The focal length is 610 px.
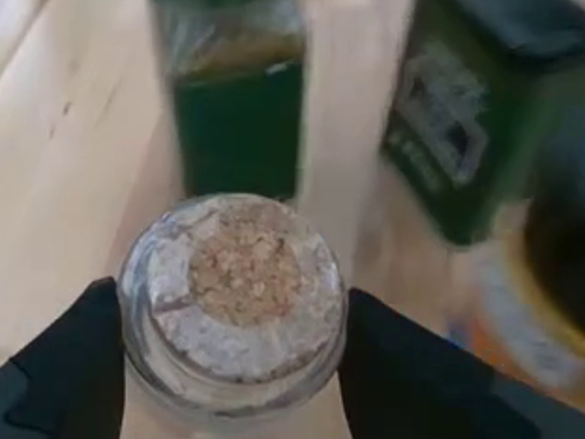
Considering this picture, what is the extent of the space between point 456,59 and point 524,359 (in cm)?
10.2

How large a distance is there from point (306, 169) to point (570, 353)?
151 mm

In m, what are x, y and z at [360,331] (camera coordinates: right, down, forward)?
(0.010, 0.017, 0.095)

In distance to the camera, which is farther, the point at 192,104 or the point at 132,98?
the point at 132,98

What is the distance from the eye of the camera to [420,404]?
0.260 feet

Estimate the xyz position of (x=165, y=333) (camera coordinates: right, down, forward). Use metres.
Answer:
(-0.019, 0.017, 0.088)

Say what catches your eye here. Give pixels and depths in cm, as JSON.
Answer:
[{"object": "cork-topped jar", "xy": [229, 304], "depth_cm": 9.2}]

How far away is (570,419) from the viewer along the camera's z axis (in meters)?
0.070

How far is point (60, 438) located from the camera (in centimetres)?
5.9

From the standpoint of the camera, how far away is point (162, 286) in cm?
9.1

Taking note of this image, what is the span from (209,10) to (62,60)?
16.5 centimetres

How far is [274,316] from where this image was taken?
9.3 cm

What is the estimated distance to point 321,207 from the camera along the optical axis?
0.241 metres

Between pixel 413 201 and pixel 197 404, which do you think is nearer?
pixel 197 404

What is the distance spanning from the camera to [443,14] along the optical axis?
19.3 centimetres

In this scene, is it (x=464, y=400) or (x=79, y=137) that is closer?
(x=464, y=400)

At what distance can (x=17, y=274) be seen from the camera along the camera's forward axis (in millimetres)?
213

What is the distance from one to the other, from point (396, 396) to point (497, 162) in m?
0.129
